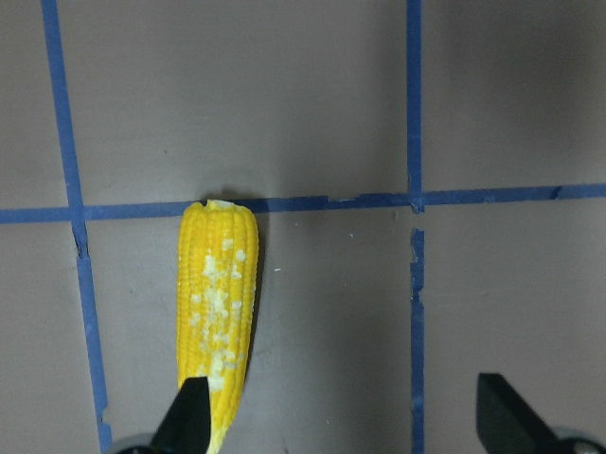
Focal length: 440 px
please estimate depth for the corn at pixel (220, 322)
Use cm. Around 27.0 cm.
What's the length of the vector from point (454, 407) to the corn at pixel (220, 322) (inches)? Straight line: 7.8 in.
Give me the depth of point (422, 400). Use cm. Around 33.7 cm.
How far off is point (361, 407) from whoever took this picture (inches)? That's 13.2 in.
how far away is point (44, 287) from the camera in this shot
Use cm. It's roughly 31.1 cm from the lens.
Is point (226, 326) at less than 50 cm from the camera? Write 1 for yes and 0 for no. 1
